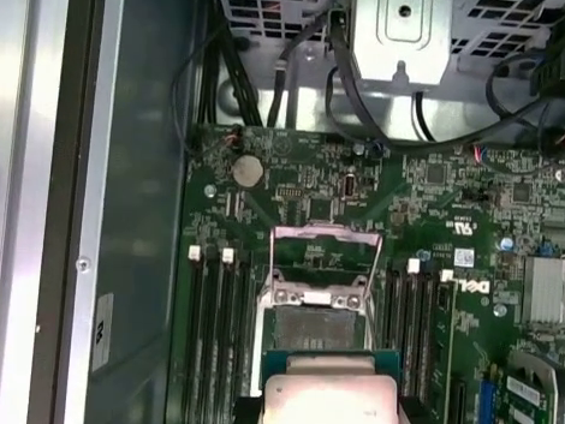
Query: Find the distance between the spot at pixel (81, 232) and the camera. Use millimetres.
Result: 162 mm, roughly.
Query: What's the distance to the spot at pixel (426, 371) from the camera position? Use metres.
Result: 0.296 m or so.
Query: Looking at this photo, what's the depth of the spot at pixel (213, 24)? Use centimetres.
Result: That's 31.5 cm.
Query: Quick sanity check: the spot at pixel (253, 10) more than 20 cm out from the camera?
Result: Yep.
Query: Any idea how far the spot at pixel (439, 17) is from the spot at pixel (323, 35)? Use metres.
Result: It's about 0.094 m.
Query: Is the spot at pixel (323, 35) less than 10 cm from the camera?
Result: Nope.
